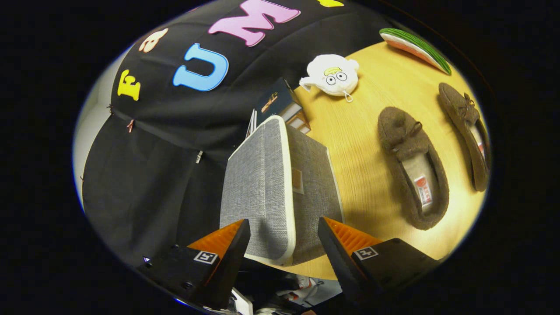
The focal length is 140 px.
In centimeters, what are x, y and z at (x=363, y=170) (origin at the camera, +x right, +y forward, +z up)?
(16.6, 26.8, -1.8)

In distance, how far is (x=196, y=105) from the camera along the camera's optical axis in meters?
0.70

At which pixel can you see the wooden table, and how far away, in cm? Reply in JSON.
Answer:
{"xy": [363, 131], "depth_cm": 29.5}

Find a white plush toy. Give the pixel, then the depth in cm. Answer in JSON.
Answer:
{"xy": [332, 75], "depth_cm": 30.3}

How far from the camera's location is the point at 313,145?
0.31 meters

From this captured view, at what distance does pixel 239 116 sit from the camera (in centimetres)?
81.9

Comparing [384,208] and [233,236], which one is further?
[384,208]

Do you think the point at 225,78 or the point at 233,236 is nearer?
the point at 233,236

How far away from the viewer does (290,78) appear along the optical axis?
0.62 metres

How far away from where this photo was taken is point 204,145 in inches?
38.08

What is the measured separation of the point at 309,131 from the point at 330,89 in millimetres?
166

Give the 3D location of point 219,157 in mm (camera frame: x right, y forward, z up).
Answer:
(-498, 1038, 53)

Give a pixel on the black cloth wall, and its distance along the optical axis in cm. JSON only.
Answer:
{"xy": [175, 144], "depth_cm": 86.5}

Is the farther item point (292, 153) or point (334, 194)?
point (334, 194)

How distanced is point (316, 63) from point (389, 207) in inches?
19.00

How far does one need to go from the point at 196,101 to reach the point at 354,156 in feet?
2.92

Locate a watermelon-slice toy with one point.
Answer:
[415, 48]

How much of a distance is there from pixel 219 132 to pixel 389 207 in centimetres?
101.9

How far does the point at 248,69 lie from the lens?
563 millimetres

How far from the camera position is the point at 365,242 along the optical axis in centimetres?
8.0

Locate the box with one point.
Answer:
(280,184)

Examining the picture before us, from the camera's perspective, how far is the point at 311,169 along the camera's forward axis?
254mm
